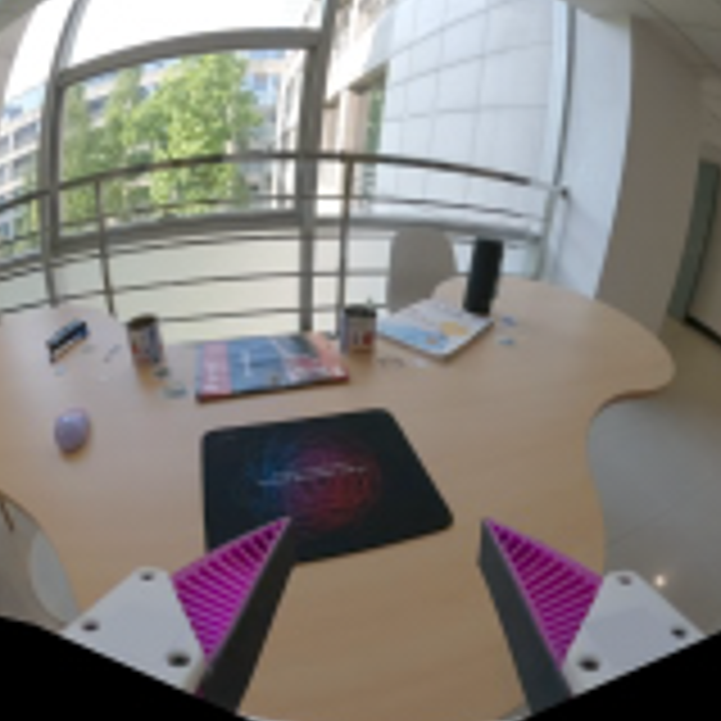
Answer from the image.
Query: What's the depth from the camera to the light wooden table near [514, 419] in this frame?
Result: 64.1 centimeters
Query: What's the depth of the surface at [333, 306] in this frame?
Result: 222.8 centimeters
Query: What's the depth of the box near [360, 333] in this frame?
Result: 77.9 centimeters
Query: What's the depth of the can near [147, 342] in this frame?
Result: 69.5 centimeters
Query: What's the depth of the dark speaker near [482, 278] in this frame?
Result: 100.5 centimeters
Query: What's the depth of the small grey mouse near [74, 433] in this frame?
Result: 48.9 centimeters
